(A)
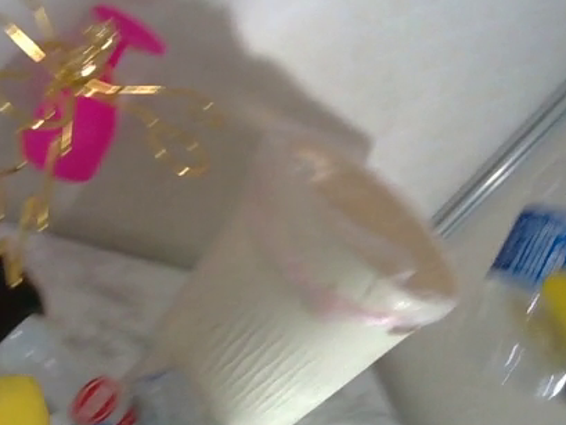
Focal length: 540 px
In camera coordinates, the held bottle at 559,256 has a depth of 274 millimeters.
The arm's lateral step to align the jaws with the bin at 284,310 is 31 millimeters left.
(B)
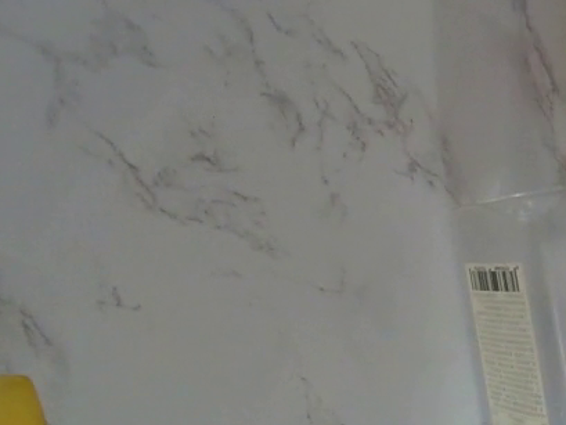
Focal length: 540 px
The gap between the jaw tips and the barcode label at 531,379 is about 178 millimeters.
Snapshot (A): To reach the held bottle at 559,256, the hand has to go right.
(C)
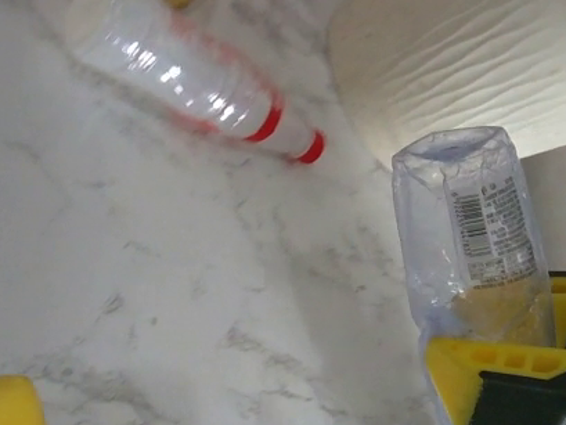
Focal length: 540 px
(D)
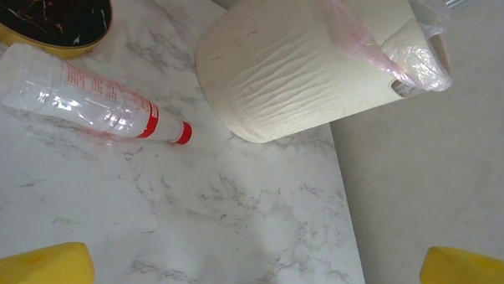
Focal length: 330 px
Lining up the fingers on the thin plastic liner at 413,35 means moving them 156 millimeters right and 20 millimeters up.
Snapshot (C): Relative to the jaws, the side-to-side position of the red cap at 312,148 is 4 millimeters left.
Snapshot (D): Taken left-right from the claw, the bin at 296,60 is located 46 millimeters right.
